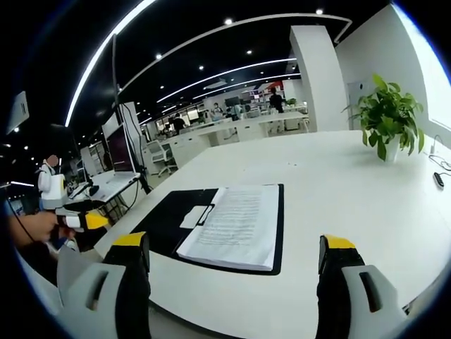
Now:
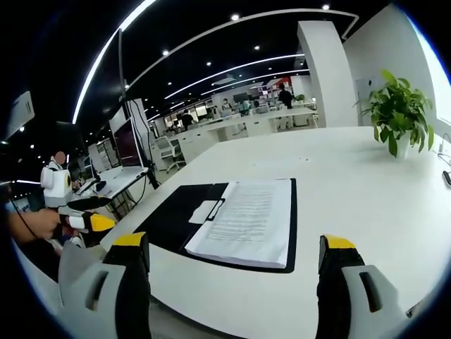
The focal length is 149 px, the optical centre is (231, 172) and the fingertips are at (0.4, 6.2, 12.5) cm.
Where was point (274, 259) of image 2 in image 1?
[261, 262]
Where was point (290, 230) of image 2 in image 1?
[277, 234]
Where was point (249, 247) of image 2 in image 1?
[238, 251]
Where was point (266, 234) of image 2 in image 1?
[254, 238]
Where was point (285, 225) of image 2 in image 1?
[272, 229]
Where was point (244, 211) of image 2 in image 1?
[232, 216]
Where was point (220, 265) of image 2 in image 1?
[210, 268]
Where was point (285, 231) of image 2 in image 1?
[271, 235]
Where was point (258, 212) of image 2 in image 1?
[246, 217]
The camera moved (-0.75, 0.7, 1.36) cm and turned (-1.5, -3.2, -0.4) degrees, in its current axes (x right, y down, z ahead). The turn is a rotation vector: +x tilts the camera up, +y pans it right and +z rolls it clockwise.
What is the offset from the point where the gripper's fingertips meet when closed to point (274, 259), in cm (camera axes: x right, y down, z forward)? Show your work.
In image 1: (261, 262)
Lens distortion: too large to triangulate
Depth by eye: about 21.8 cm
Right of the camera: about 7.4 cm
Down from the camera: about 14.8 cm
Offset = (right, down, depth) - fingertips = (7.4, 14.8, 21.8) - (0.4, 6.2, 12.5) = (7.0, 8.6, 9.3) cm
Between the fingers? no
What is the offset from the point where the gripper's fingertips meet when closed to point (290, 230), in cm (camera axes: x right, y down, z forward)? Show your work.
In image 1: (277, 234)
Lens distortion: too large to triangulate
Depth by eye: about 28.0 cm
Right of the camera: about 12.4 cm
Down from the camera: about 12.2 cm
Offset = (right, down, depth) - fingertips = (12.4, 12.2, 28.0) - (0.4, 6.2, 12.5) = (12.0, 6.0, 15.5) cm
Between the fingers? no
